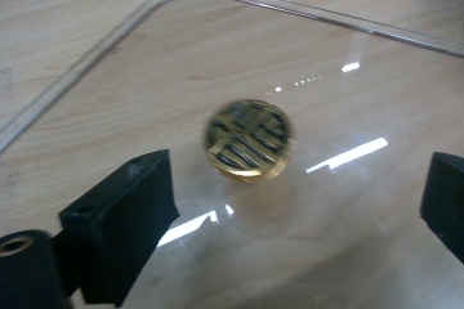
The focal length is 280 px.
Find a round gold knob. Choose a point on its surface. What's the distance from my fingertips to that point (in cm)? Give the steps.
Where the fingertips would meet: pixel (295, 173), depth: about 11.4 cm
Round gold knob: pixel (248, 142), depth: about 10.0 cm
Ahead = object depth - fingertip depth = 10.0 - 11.4 = -1.4 cm
Right of the fingertips: about -1.8 cm
Down from the fingertips: about -1.2 cm
Straight-line distance = sqrt(ahead^2 + right^2 + down^2) = sqrt((-1.4)^2 + (-1.8)^2 + (-1.2)^2) = 2.6 cm
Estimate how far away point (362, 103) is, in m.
0.15
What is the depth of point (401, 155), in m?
0.14
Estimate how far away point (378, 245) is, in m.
0.11
